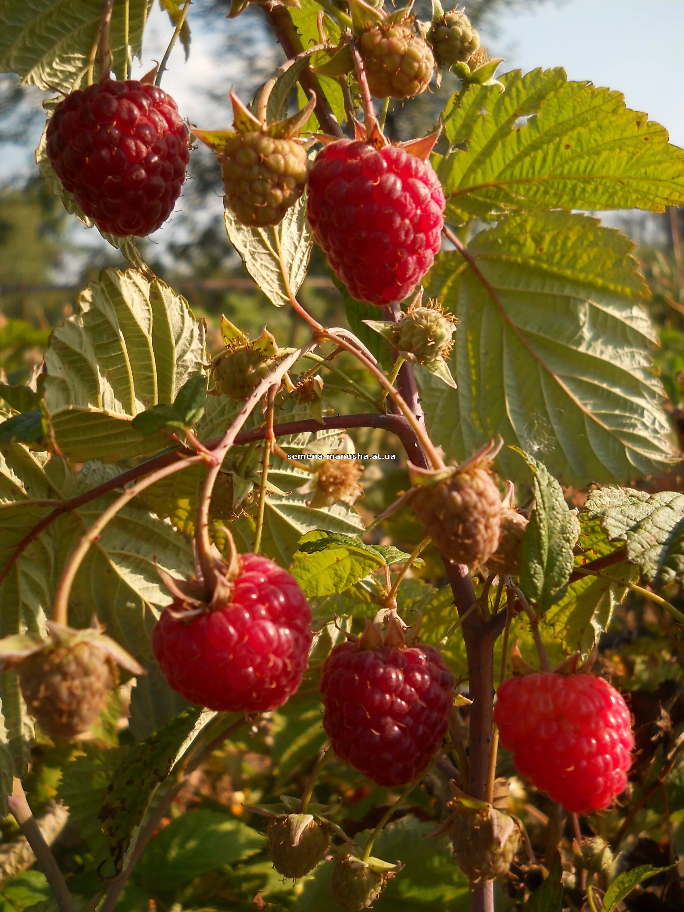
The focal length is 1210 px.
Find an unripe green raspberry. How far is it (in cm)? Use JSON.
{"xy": [462, 512], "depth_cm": 17.0}
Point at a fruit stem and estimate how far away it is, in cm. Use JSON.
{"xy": [221, 456], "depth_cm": 17.6}
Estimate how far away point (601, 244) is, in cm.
28.0
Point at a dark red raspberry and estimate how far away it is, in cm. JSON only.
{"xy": [376, 218], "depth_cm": 19.0}
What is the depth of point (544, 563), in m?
0.185
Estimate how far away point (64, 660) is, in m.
0.157
